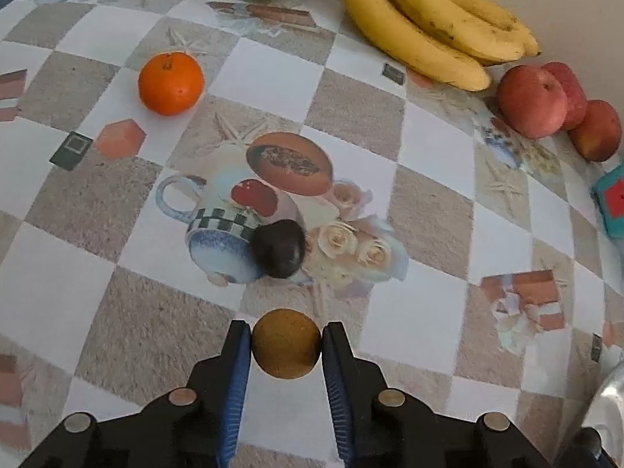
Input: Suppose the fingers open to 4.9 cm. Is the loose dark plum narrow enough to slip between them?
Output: Yes
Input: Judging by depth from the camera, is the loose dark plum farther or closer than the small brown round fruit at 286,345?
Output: Farther
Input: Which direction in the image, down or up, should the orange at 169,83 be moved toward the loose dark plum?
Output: Down
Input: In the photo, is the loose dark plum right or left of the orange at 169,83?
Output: Right
